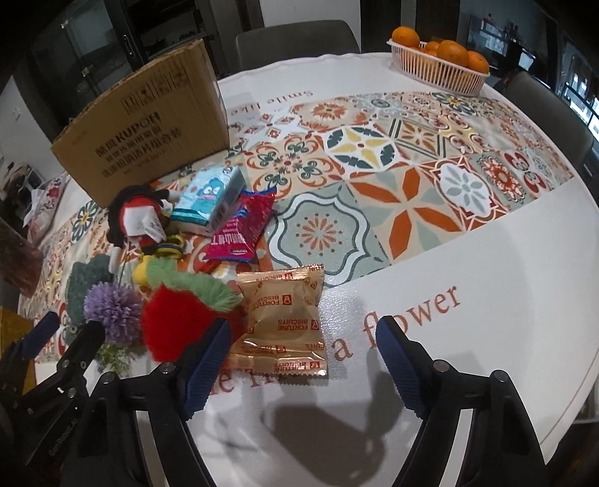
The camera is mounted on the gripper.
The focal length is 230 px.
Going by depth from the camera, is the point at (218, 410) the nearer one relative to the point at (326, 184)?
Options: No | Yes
Yes
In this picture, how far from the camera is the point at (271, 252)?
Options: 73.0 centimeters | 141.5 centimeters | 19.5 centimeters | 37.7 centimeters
19.5 centimeters
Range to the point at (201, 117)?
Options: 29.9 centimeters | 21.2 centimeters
21.2 centimeters
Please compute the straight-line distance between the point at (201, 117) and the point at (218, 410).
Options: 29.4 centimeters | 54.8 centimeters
29.4 centimeters
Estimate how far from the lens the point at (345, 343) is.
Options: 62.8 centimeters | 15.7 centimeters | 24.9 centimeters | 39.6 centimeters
15.7 centimeters
